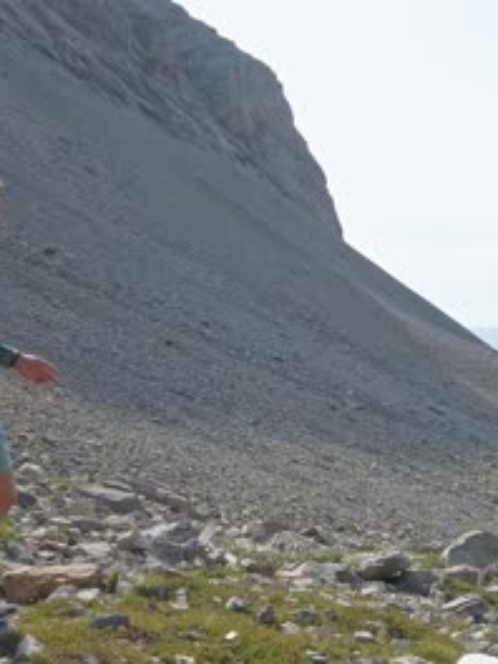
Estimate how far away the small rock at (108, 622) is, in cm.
910.2
